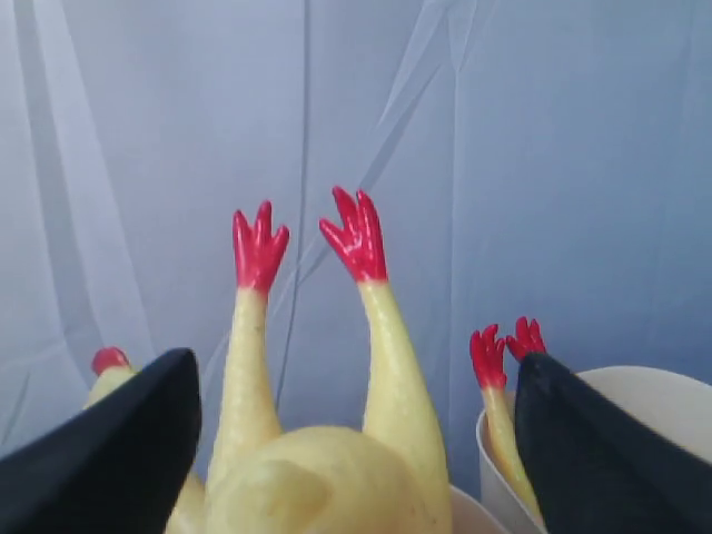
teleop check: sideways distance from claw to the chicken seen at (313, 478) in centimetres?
Roughly 1.3 centimeters to the left.
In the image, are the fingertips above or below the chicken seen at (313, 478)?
In the image, the fingertips are above the chicken seen at (313, 478).
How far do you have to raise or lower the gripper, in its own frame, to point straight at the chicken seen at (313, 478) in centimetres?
4.7 centimeters down in the tool frame.
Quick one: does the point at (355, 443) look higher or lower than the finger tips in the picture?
In the picture, the point at (355, 443) appears lower than the finger tips.
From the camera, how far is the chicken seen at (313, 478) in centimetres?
That's 15.8 centimeters.
